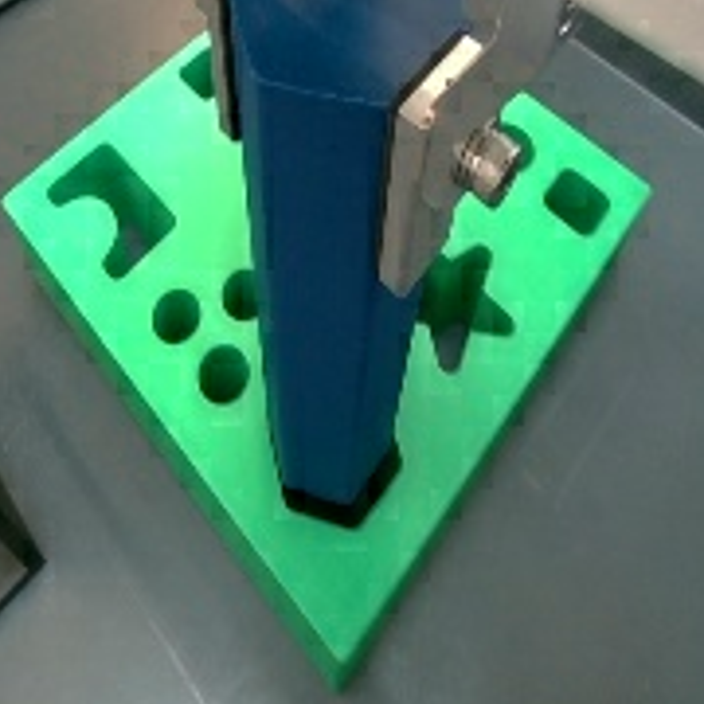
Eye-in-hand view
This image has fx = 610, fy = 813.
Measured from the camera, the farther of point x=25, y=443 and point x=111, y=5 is point x=111, y=5.
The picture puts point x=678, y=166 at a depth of 0.382 m.
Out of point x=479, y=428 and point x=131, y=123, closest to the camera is point x=479, y=428.
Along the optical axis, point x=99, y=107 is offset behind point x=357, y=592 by 0.150 m.
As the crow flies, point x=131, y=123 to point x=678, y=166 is 0.322 m.
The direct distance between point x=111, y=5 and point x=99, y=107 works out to 0.079 m.
